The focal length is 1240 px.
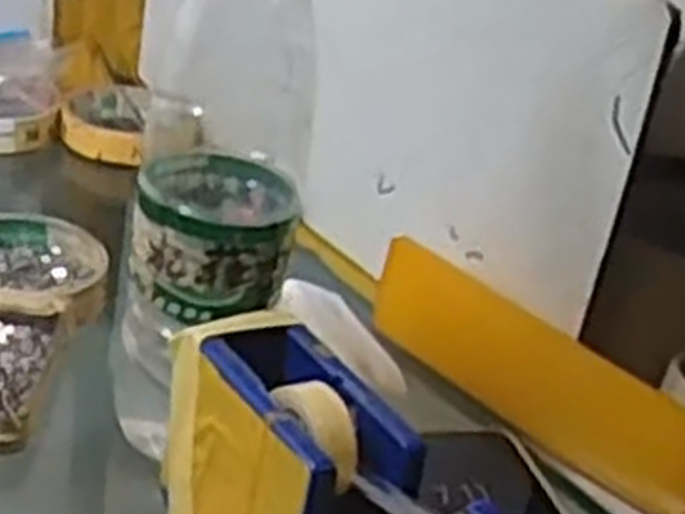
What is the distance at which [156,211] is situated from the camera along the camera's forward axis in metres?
0.453

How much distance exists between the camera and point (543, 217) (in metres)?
0.572

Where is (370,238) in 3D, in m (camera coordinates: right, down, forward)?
(0.014, -0.010, 0.675)

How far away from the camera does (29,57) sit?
2.570ft

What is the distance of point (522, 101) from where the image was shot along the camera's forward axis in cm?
57.7

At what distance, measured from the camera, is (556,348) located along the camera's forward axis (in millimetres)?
559

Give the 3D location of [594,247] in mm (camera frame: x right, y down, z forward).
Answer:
(108, -4, 549)

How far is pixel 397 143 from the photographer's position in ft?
2.141

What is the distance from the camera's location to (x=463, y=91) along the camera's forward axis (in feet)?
2.001

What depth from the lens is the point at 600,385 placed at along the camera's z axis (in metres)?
0.546

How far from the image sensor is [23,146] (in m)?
0.759
